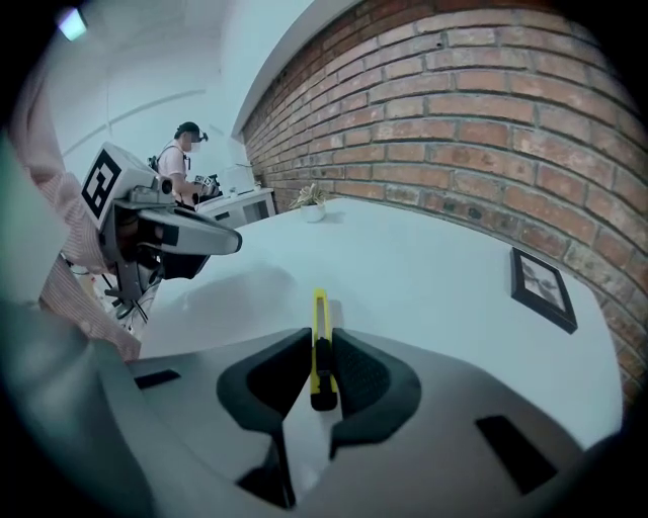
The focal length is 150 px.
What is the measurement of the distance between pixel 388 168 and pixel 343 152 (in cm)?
19.4

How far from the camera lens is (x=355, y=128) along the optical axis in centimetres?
39.9

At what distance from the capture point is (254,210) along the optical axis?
152.2 centimetres

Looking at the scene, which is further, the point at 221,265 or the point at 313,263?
the point at 221,265

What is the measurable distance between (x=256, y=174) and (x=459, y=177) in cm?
167.8

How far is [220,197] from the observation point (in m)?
1.249

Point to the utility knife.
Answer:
[319,312]

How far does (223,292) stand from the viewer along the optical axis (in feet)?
0.608

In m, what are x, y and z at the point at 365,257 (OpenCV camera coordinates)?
(0.058, 0.001, 0.223)

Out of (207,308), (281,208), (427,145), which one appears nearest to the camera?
(207,308)

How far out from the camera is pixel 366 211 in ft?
1.324

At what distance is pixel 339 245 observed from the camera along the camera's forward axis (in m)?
0.262

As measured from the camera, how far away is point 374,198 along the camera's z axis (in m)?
0.469

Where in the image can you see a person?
(183, 157)

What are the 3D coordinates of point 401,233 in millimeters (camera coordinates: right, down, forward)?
(147, -46, 278)

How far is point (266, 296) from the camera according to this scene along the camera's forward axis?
175mm

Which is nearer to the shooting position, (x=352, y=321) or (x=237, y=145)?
(x=352, y=321)

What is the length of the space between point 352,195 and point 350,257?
0.388 meters

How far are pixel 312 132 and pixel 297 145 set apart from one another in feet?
0.502
